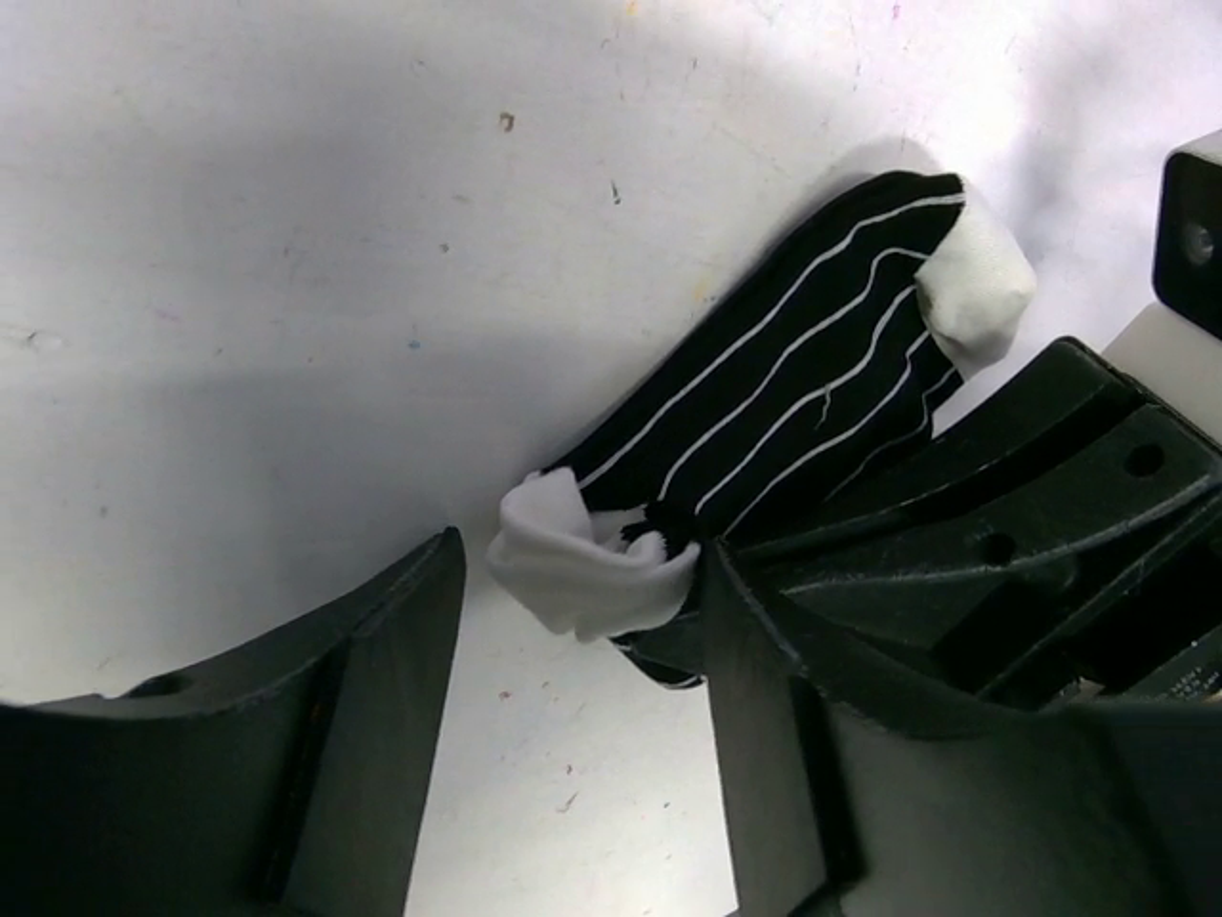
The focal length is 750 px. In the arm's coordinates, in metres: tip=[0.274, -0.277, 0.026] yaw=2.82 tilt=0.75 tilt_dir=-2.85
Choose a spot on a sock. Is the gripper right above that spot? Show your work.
Sock: at (816, 373)
Where the gripper would land: (578, 552)
Gap right in the image ≈ 0.071 m
Gap up in the image ≈ 0.021 m
Image right, in the arm's axes = (cos(yaw), sin(yaw)) = (cos(2.82), sin(2.82)) = (-0.949, 0.316)
Image up, in the arm's axes = (-sin(yaw), cos(yaw)) = (-0.316, -0.949)
Move = gap right × image right + gap up × image up = 0.071 × (-0.949, 0.316) + 0.021 × (-0.316, -0.949) = (-0.074, 0.003) m
Goal = tip + move = (0.274, -0.277) + (-0.074, 0.003) = (0.200, -0.274) m
Length of the move = √((-0.074)² + 0.003²) = 0.074 m
Lined up (within 0.02 m)? 0.074 ≥ 0.02, so no
